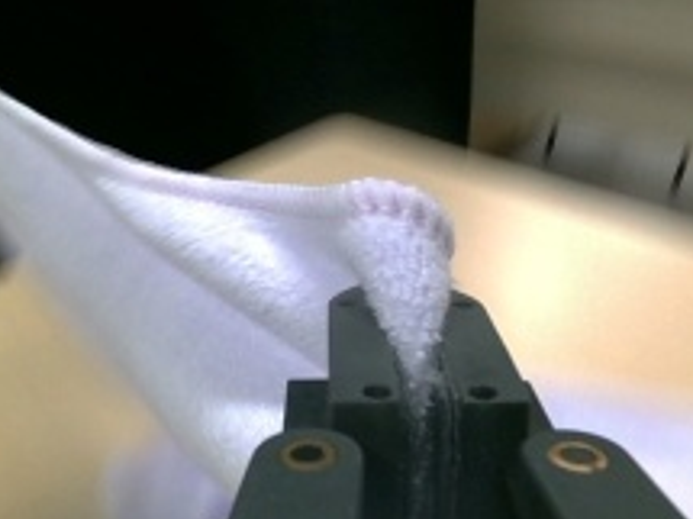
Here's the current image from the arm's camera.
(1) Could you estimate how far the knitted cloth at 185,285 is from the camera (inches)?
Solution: 7.1 inches
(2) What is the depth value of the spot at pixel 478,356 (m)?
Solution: 0.089 meters
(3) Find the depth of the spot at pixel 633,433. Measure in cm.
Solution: 45.2 centimeters
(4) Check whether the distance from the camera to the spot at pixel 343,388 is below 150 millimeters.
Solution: yes
